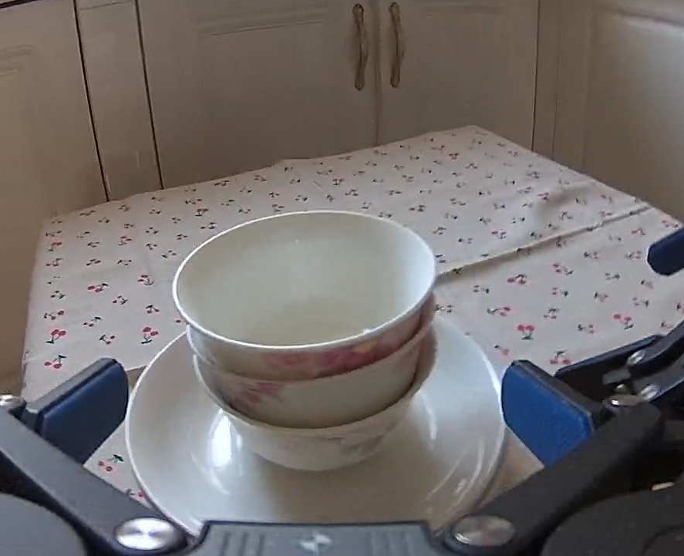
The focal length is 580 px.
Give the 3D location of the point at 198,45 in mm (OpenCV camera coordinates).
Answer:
(-206, -334, 764)

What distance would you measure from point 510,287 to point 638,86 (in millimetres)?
674

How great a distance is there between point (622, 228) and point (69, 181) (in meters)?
0.724

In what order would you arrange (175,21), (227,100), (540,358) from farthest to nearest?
(227,100)
(175,21)
(540,358)

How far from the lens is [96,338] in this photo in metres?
0.390

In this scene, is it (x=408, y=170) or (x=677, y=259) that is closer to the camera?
(x=677, y=259)

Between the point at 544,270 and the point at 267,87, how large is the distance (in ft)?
1.864

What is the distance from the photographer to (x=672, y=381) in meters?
0.138

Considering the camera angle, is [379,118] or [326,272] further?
[379,118]

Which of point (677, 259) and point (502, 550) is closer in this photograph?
point (502, 550)

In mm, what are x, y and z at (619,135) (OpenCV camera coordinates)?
(508, -249, 937)

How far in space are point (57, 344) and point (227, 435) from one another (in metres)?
0.177

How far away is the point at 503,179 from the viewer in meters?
0.593

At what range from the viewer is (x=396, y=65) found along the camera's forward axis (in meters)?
0.917

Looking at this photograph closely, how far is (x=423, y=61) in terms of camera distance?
3.085ft

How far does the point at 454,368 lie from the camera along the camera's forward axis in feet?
0.986

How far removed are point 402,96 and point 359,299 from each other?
75.5 centimetres

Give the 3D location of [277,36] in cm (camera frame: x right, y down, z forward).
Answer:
(-9.6, -36.3, 81.2)

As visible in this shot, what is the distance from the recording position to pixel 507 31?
0.988 meters

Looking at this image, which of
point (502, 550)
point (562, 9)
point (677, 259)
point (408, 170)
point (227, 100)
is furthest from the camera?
point (562, 9)

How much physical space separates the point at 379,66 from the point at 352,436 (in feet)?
2.626

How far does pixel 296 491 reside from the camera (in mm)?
259

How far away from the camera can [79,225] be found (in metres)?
0.545
